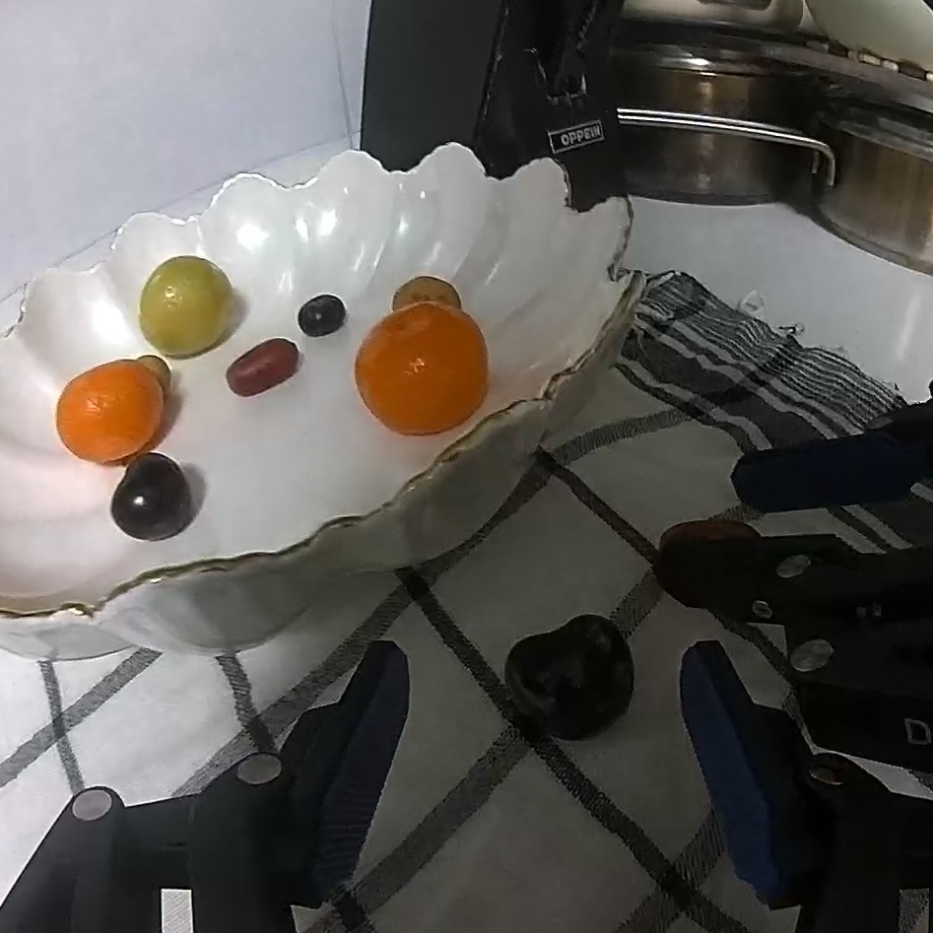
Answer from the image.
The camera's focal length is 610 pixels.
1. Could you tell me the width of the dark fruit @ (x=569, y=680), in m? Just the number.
0.028
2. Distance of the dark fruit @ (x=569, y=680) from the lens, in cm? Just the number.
12.6
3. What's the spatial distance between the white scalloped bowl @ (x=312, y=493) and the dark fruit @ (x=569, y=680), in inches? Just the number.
4.3
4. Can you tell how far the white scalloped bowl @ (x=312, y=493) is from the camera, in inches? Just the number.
7.4
